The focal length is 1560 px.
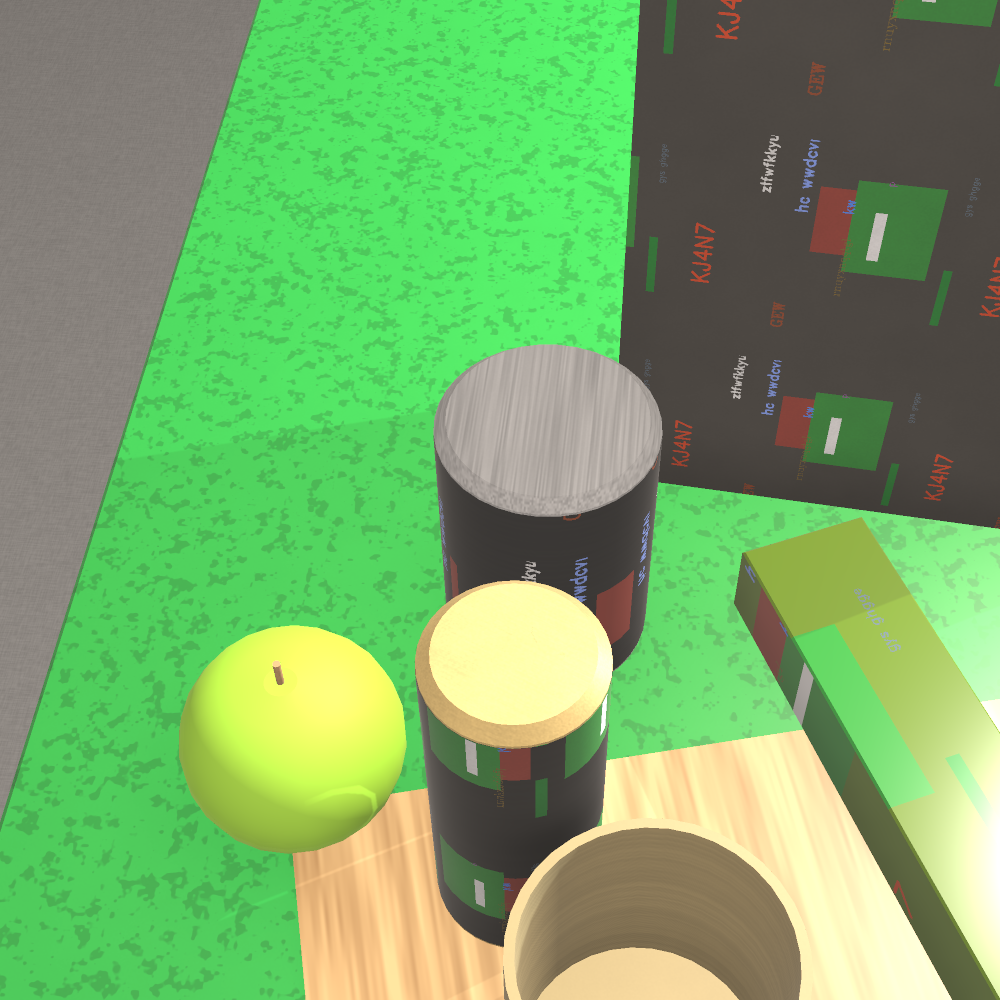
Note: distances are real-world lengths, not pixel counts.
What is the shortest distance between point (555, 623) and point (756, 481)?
216 mm

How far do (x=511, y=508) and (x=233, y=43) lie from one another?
173.8cm

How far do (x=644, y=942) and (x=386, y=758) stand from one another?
100 millimetres

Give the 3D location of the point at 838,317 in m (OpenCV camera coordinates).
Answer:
(0.117, -0.063, 0.541)

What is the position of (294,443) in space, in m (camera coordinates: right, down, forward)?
(-0.085, -0.023, 0.645)

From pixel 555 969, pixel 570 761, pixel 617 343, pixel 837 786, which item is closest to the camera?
pixel 570 761

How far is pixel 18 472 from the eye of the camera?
1.604 meters

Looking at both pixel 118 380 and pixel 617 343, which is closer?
pixel 617 343

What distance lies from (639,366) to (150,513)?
0.203 m

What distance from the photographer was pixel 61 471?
5.262ft

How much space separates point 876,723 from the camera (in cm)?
51.6

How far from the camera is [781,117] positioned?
1.585ft

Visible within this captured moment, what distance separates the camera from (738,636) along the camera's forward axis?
1.904 feet

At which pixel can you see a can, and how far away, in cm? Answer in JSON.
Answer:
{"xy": [510, 739], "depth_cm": 40.2}

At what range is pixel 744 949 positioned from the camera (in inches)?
18.23

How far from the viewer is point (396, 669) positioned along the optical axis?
0.574 metres

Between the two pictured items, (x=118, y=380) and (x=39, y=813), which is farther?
(x=118, y=380)

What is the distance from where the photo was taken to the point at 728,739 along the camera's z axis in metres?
0.553
